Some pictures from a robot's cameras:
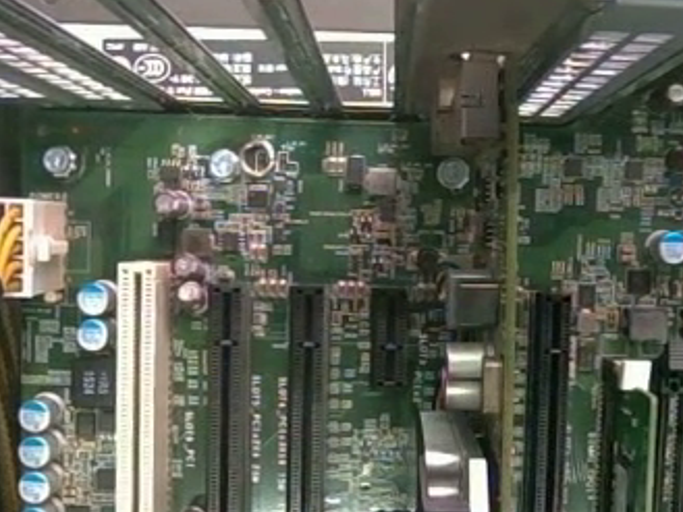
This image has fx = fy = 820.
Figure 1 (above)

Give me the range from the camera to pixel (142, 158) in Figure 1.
8.4 in or so.
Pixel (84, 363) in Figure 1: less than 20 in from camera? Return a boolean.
True
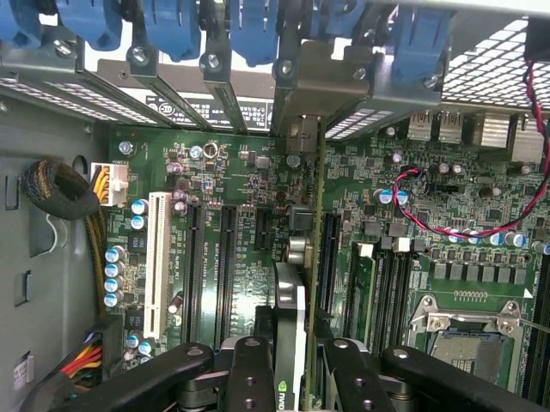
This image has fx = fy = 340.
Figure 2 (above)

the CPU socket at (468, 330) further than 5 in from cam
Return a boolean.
True
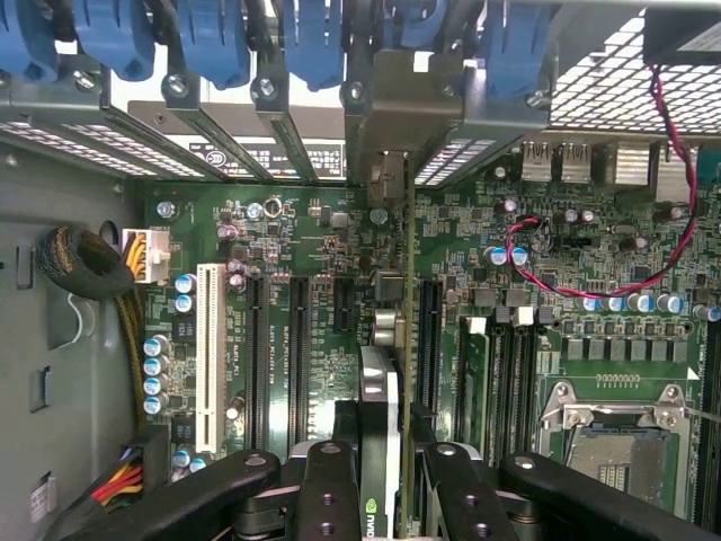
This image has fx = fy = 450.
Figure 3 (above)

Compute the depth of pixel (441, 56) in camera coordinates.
Depth: 3.9 in.
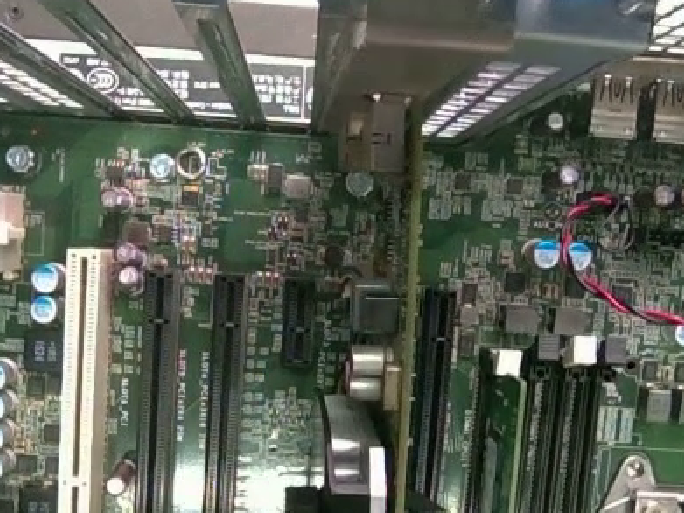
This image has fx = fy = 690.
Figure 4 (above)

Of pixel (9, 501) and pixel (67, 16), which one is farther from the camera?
Pixel (9, 501) is the farther one.
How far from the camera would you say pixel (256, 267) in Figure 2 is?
It's about 8.3 in away.
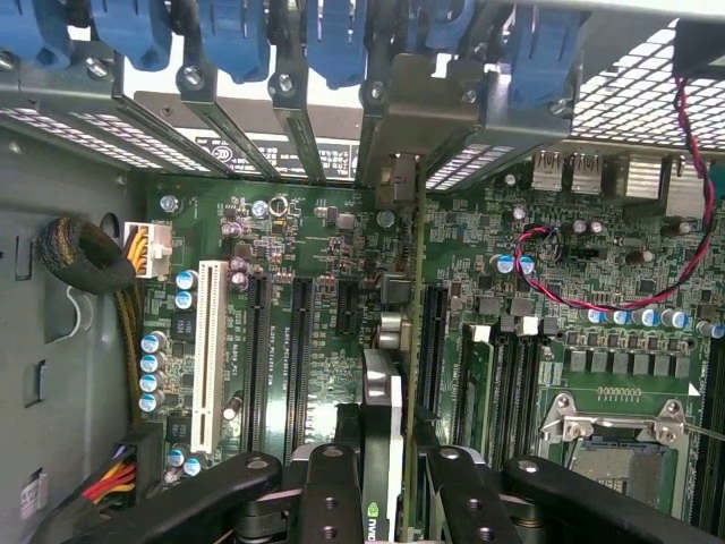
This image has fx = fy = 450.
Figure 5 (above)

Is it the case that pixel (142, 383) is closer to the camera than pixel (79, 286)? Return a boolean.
False
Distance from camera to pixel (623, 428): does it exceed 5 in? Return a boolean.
True
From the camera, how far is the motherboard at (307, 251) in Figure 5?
The camera is 8.2 in from the motherboard at (307, 251) in Figure 5.
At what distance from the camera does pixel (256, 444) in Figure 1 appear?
That's 8.4 in.
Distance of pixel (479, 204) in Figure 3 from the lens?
I'd say 8.3 in.
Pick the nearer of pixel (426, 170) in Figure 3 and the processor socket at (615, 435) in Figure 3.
pixel (426, 170) in Figure 3
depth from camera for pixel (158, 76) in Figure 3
The camera is 3.9 in from pixel (158, 76) in Figure 3.
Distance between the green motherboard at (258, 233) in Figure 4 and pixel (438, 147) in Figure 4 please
2.3 in or so.
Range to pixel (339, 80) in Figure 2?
I'd say 3.7 in.
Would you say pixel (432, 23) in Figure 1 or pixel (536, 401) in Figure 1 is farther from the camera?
Pixel (536, 401) in Figure 1 is further.
